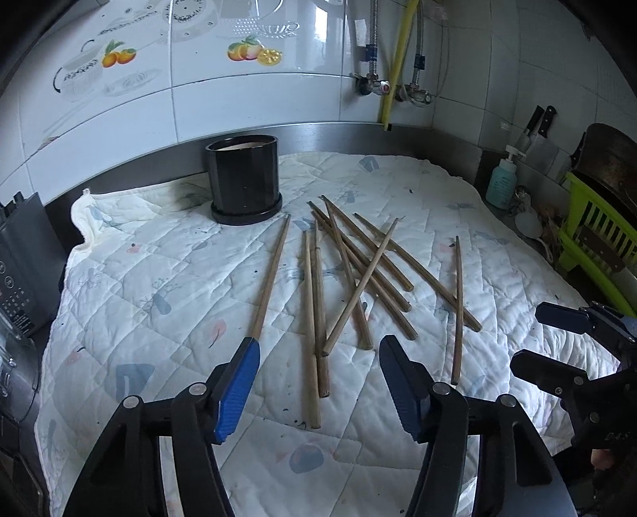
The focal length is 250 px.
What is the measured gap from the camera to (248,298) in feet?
0.763

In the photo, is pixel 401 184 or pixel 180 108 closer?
pixel 180 108

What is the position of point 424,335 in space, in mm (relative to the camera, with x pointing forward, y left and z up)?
(205, -96, -54)

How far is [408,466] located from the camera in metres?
0.122

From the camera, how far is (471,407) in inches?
2.56

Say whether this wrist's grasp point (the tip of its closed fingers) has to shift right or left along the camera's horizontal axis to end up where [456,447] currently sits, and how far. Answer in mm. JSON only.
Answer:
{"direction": "right", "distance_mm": 37}

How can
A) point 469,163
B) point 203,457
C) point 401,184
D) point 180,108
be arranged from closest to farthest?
point 203,457, point 180,108, point 401,184, point 469,163

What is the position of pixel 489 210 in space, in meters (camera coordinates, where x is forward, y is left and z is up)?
(0.456, -0.399, 0.155)

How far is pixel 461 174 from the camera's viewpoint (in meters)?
0.540

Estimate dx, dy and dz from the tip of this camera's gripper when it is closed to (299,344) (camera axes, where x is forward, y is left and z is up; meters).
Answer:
(0.067, 0.016, -0.022)

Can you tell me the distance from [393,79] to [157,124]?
1.642 feet

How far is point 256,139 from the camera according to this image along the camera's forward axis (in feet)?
1.103

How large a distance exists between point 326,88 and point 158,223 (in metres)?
0.412

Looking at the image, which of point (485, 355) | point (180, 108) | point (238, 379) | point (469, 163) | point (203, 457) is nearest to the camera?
point (203, 457)

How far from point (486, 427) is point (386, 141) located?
0.600m

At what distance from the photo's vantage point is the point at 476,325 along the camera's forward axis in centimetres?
20.6

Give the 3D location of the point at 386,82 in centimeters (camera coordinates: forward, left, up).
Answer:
(36.0, -13.4, 38.7)

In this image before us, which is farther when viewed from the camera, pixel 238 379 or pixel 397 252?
pixel 397 252

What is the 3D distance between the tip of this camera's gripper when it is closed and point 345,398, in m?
0.067

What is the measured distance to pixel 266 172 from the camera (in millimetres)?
307

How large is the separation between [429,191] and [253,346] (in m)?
0.475

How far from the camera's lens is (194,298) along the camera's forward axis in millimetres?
228

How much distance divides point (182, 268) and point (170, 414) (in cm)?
23.5

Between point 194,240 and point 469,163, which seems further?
point 469,163

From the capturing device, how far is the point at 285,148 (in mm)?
418

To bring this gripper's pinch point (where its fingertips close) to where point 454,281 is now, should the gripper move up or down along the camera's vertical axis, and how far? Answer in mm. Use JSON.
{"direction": "up", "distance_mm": 28}

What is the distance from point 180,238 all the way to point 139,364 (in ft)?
0.643
